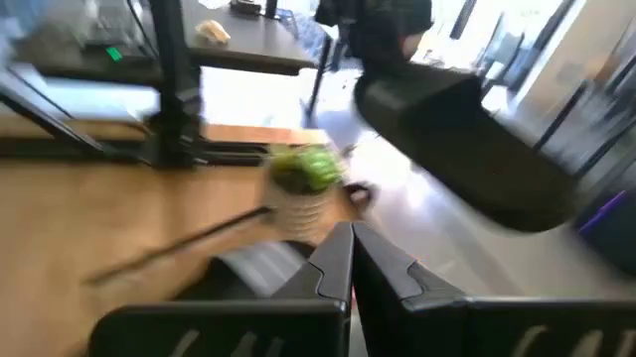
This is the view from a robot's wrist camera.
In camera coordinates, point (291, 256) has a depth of 329 millimeters.
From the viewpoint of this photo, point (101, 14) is 1037 millimeters away.
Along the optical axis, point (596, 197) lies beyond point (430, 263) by 542 millimeters.
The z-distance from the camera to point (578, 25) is 3411 millimeters.
